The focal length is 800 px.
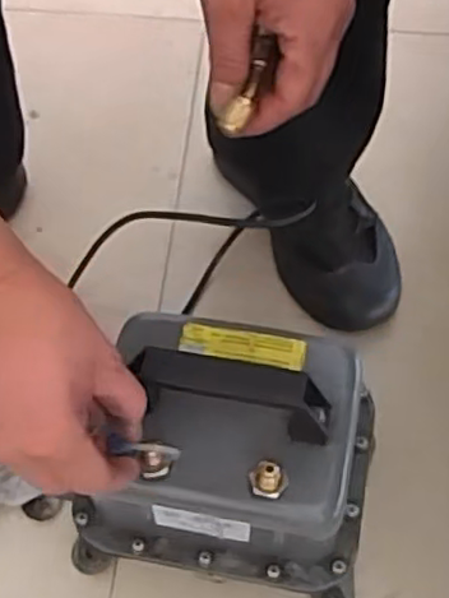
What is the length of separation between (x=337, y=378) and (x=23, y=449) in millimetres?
214

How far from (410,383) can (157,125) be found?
1.254 ft

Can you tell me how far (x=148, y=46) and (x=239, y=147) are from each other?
184mm

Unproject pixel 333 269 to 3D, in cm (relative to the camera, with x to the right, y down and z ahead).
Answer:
(9.5, -2.5, 69.8)

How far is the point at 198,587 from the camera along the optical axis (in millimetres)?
597

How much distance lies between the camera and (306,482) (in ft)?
1.54

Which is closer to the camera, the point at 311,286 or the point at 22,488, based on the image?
the point at 22,488

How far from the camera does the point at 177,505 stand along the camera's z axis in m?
0.47

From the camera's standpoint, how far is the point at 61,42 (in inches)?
34.34

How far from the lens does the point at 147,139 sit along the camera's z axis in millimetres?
843

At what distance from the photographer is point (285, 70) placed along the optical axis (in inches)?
16.57

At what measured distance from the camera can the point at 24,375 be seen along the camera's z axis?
0.36 meters

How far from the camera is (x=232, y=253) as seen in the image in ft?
2.47

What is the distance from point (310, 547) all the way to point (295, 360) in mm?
123

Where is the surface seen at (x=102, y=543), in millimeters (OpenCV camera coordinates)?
(-80, 160, 513)

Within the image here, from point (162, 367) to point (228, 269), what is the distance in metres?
0.30

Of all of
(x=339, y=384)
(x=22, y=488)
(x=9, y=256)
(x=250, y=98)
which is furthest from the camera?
(x=22, y=488)

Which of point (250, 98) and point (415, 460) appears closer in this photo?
point (250, 98)

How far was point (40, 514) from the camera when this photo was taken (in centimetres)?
62.8

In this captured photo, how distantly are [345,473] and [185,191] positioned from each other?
1.391 feet

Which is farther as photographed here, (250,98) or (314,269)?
(314,269)

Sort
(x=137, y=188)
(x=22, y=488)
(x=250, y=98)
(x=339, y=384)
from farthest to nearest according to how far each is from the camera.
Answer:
1. (x=137, y=188)
2. (x=22, y=488)
3. (x=339, y=384)
4. (x=250, y=98)

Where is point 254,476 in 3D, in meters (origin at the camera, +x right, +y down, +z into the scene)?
(0.017, 0.102, 0.455)
